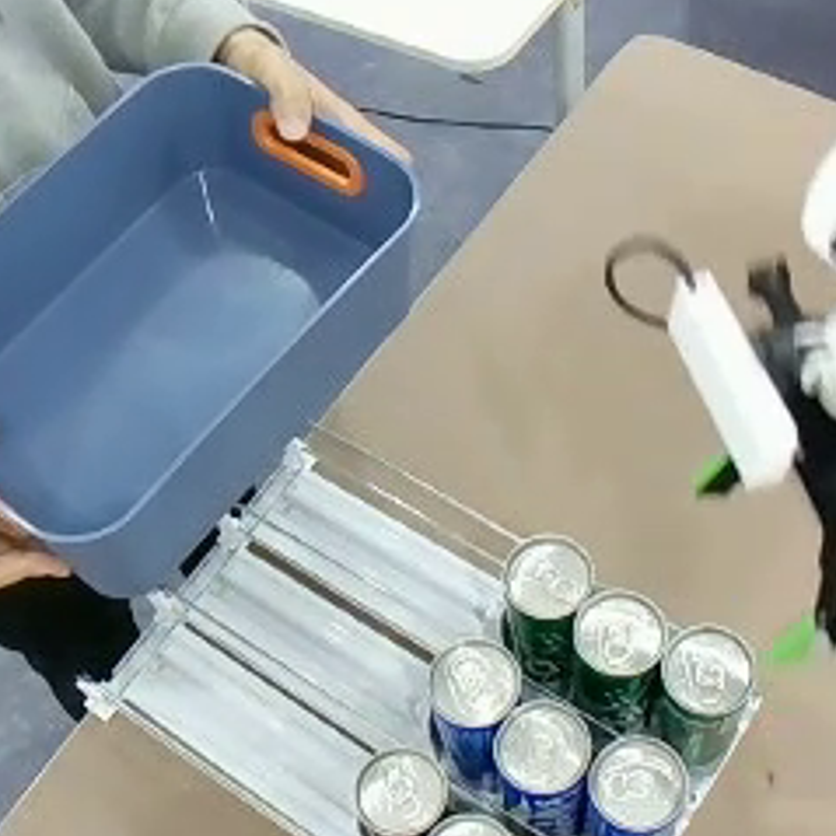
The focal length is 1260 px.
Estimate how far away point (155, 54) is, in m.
0.801
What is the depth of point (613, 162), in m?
1.015
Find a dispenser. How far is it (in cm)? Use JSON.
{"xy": [285, 599], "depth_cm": 86.5}
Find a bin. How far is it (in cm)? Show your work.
Position in the image: (131, 341)
Edge pixels: (21, 181), (303, 433)
Size in pixels = sqrt((303 - 21)^2 + (433 - 181)^2) = 378 px
Real size: about 21.9 cm
Distance = focal length * real size / size in pixels = 1260 * 21.9 / 378 = 73.0 cm
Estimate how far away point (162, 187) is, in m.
0.763
